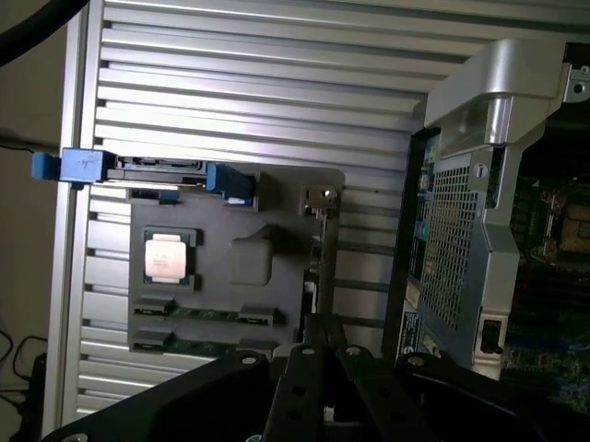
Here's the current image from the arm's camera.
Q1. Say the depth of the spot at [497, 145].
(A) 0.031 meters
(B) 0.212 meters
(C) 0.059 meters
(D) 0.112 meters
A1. B

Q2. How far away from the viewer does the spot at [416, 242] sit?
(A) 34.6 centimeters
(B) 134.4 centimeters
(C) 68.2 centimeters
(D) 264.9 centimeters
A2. A

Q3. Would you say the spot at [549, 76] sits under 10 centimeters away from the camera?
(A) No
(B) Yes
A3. A

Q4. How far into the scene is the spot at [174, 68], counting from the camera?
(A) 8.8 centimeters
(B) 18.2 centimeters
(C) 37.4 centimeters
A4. C

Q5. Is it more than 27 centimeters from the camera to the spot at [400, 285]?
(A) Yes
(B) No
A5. A

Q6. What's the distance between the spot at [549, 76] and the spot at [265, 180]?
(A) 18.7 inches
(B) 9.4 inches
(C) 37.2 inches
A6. B

